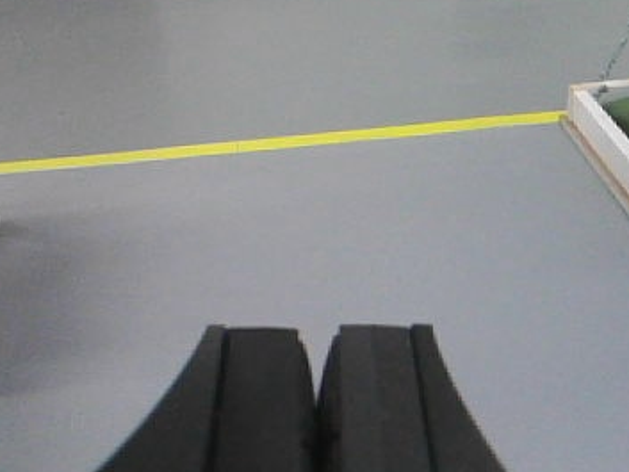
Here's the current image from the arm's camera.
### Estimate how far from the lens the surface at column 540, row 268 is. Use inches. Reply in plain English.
From where the picture was taken, the surface at column 540, row 268 is about 62.9 in away.

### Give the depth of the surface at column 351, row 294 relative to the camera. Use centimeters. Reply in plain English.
Seen from the camera, the surface at column 351, row 294 lies at a depth of 157.2 cm.

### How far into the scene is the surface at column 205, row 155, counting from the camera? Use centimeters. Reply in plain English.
In camera coordinates, the surface at column 205, row 155 has a depth of 202.1 cm.

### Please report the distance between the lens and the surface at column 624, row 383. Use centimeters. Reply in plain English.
Measured from the camera, the surface at column 624, row 383 is 135.4 cm away.

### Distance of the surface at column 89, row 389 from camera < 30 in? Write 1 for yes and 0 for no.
0

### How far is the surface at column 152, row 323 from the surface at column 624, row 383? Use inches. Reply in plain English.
As the crow flies, the surface at column 152, row 323 to the surface at column 624, row 383 is 30.4 in.

